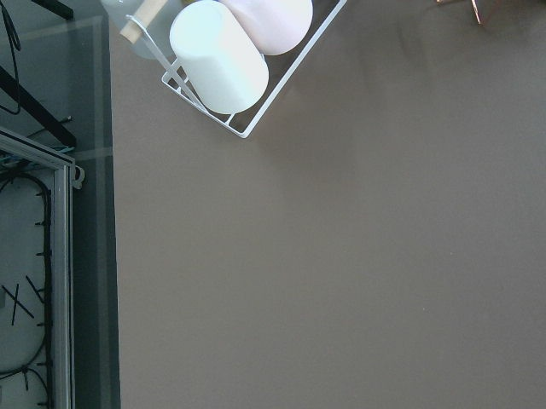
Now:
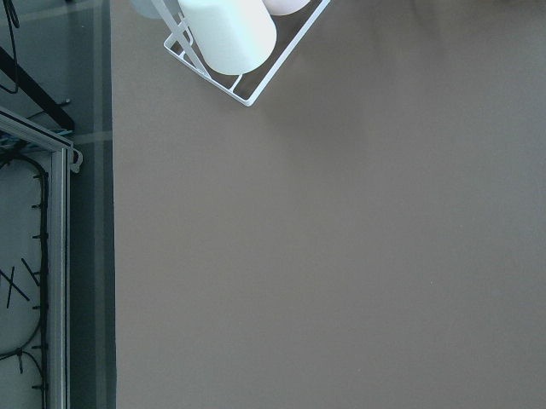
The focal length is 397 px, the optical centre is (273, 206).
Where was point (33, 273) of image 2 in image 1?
[37, 291]
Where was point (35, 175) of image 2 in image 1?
[38, 193]
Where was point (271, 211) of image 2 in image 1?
[267, 241]
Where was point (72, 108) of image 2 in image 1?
[73, 125]
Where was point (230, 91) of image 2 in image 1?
[226, 124]
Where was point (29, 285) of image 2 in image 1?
[33, 303]
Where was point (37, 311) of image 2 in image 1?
[42, 328]
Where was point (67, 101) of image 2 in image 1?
[69, 118]
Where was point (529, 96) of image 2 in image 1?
[514, 126]
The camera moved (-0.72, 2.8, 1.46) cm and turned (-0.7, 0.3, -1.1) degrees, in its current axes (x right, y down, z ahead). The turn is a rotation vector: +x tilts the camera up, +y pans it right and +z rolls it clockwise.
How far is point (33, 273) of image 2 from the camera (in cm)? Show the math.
Same point in image 1: (37, 291)
Lens distortion: small
Corrected for the turn = (37, 291) rotated by (0.7, -0.3, 1.1) degrees = (33, 282)
Disparity in y = 282 - 273 = 9 px, too small to triangulate
Depth ≈ 130.9 cm
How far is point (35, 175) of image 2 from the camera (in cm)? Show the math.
Same point in image 1: (38, 193)
Lens distortion: small
Corrected for the turn = (38, 193) rotated by (0.7, -0.3, 1.1) degrees = (35, 184)
Disparity in y = 184 - 175 = 9 px, too small to triangulate
Depth ≈ 136.6 cm
